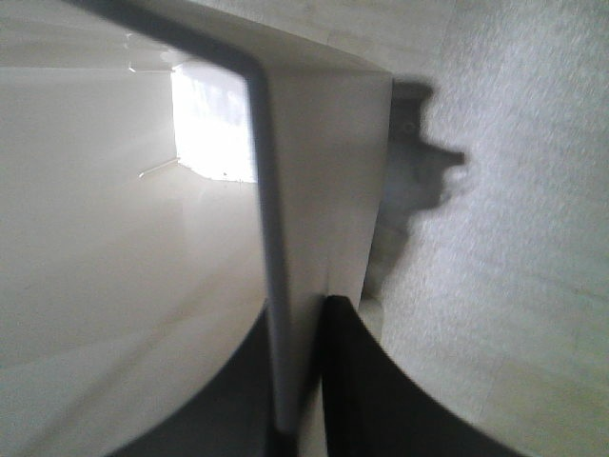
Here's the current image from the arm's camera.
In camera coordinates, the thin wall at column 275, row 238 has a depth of 76 mm.
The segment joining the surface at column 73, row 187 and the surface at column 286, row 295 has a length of 353 mm.
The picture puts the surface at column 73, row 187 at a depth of 387 mm.
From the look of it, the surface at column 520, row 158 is 631 mm from the camera.
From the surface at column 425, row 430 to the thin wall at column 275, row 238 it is 35 mm.
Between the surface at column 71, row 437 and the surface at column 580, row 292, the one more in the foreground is the surface at column 71, row 437.
